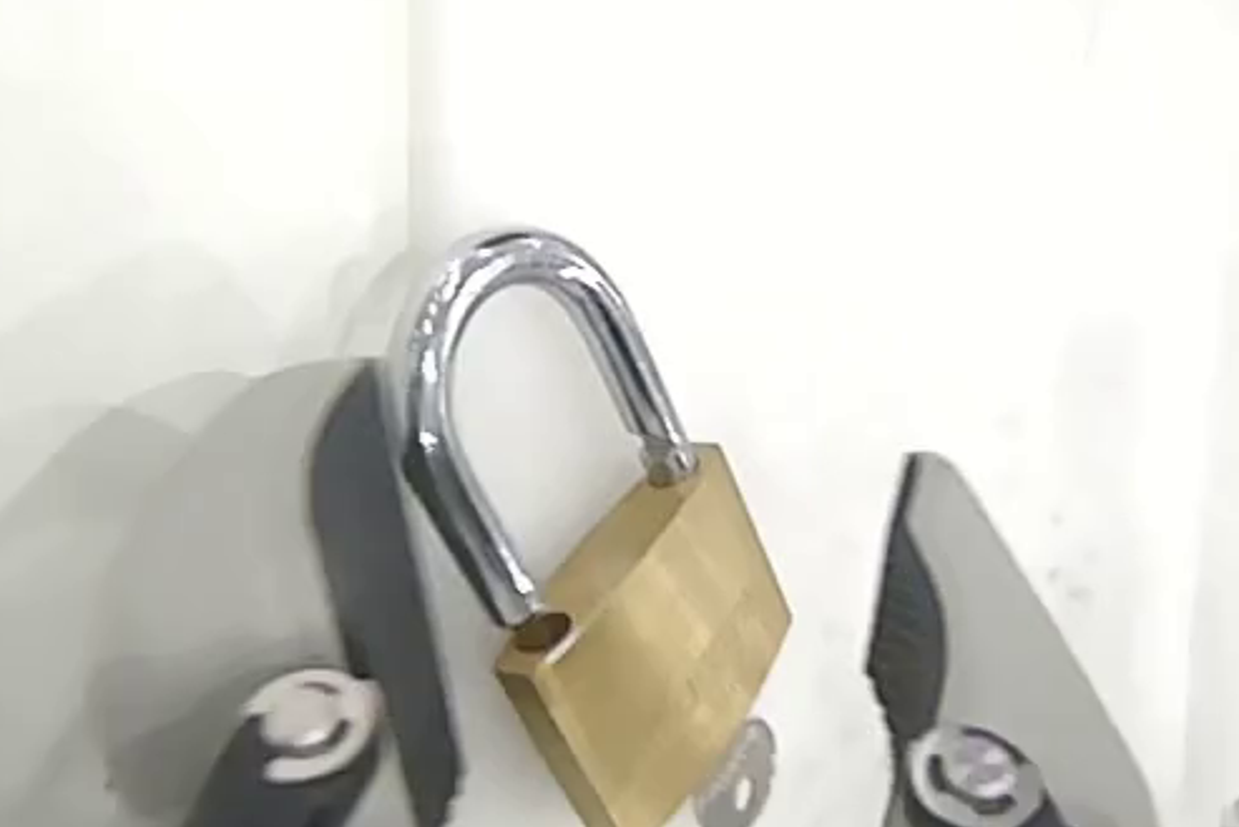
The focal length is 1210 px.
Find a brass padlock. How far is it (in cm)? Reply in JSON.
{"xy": [642, 654], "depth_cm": 15.3}
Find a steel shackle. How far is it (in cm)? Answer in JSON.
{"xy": [508, 257], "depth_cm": 14.1}
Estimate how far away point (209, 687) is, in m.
0.109
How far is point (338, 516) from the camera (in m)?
0.110
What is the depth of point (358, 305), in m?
0.134
